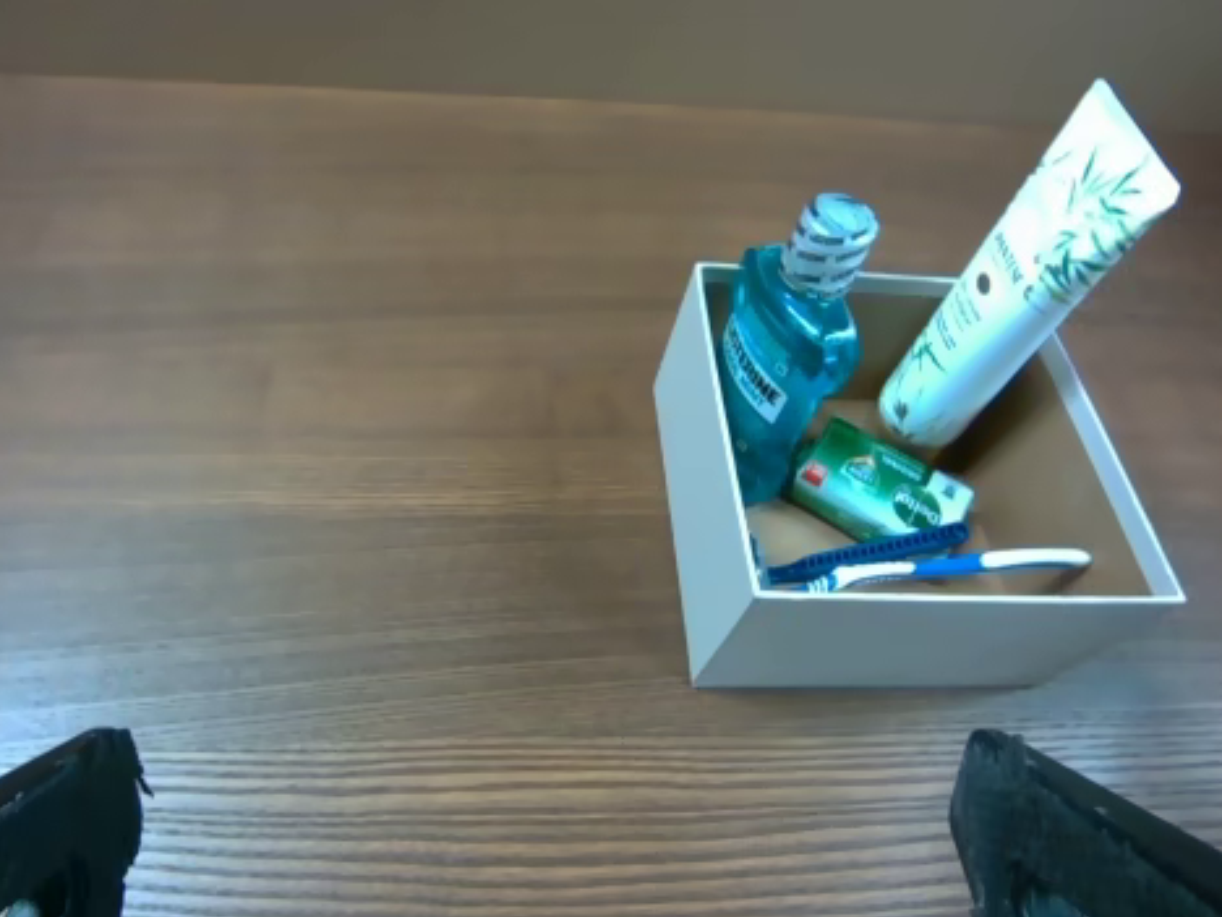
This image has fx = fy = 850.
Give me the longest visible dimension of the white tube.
roughly 18.0cm
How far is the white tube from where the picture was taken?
roughly 34.2cm
